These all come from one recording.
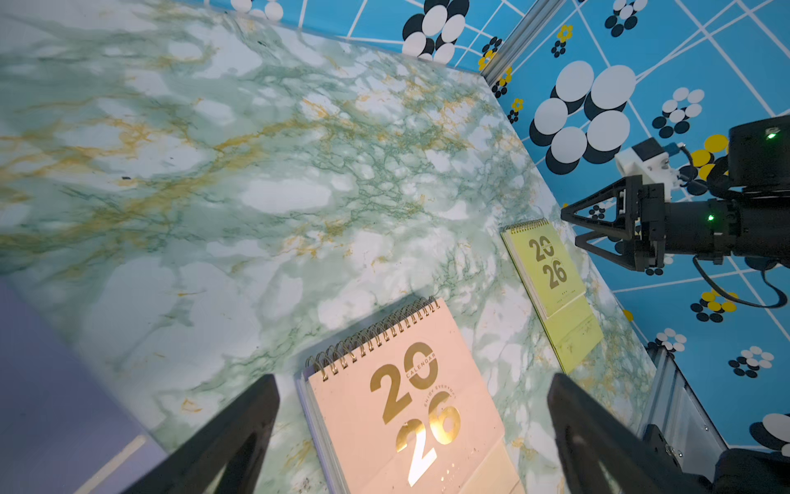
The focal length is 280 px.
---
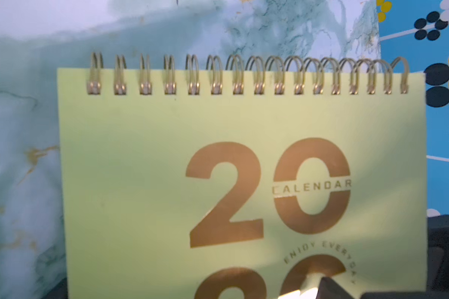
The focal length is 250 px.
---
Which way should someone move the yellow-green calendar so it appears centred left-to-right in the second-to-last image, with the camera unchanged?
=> left
